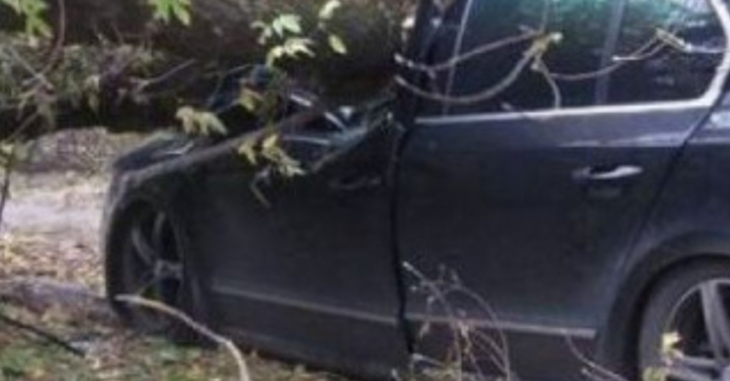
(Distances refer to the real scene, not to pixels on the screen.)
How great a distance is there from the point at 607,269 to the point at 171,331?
2.50 m

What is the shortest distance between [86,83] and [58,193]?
6288 millimetres

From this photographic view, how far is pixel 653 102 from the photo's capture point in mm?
4457

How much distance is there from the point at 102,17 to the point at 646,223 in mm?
1640

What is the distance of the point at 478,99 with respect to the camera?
16.5 ft

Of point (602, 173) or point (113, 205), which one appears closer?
point (602, 173)

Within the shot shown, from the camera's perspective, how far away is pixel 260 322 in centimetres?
588

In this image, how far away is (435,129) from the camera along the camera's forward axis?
16.8 feet

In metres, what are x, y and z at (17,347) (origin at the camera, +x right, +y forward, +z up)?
(-1.33, 6.14, -0.60)

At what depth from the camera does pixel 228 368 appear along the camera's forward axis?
19.1 feet

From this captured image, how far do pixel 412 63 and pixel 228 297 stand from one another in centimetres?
129

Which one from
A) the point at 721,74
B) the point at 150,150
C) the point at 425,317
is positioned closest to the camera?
the point at 721,74

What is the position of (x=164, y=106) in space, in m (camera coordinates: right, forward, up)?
(-0.80, 6.36, 0.34)

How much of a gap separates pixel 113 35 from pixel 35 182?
305 inches

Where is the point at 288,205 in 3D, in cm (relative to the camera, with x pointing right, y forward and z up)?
(-27, 567, -5)

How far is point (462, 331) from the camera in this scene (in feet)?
15.6

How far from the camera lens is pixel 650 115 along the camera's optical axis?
4.43m

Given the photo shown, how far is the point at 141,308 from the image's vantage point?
260 inches

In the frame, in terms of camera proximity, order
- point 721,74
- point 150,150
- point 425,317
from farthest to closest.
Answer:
point 150,150
point 425,317
point 721,74

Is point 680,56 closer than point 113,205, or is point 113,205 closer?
point 680,56

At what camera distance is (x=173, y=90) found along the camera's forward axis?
20.3 ft

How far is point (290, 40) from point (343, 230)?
733mm

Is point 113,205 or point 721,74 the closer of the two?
point 721,74
